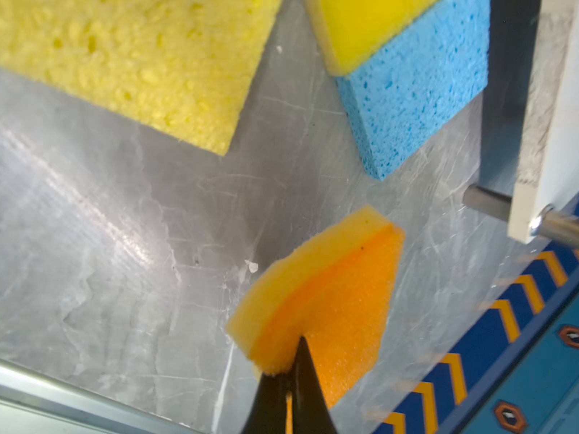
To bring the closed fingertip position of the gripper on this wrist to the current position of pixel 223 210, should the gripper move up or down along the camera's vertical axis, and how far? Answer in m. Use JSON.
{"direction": "up", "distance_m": 0.052}

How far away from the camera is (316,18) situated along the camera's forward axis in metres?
0.12

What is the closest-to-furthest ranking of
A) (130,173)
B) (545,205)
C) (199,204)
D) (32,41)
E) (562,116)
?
(32,41) → (130,173) → (199,204) → (562,116) → (545,205)

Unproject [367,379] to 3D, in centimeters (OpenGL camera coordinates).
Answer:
(10.9, -21.5, -35.0)

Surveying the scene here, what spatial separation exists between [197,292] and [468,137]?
0.27 metres

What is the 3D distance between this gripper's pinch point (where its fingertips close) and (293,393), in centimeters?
2.3

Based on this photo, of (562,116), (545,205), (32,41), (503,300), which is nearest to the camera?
(32,41)

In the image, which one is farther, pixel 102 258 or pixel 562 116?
pixel 562 116

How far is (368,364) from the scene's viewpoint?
5.55 inches

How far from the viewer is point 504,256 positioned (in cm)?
42.0

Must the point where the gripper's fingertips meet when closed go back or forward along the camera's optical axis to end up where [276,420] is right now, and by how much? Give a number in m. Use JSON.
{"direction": "back", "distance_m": 0.036}

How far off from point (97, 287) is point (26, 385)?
0.07 metres

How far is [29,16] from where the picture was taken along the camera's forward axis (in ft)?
0.24

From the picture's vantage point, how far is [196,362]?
18.7 cm

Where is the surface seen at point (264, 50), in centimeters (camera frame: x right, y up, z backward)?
(-1.3, 8.1, -12.3)

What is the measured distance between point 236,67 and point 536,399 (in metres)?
0.68

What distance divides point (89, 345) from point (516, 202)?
0.34 metres

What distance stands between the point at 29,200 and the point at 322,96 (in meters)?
0.15

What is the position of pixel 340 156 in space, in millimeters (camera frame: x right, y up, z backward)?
(36, 41, -173)

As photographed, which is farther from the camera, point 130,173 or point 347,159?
point 347,159

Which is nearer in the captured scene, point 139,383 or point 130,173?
point 130,173

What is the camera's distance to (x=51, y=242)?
4.52 inches

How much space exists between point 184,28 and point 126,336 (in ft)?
0.53

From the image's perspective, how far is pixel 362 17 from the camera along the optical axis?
0.395 ft

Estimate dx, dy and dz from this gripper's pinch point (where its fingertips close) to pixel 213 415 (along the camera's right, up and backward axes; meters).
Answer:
(-0.066, -0.117, -0.126)

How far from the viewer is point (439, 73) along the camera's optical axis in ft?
0.54

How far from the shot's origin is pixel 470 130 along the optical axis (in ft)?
0.76
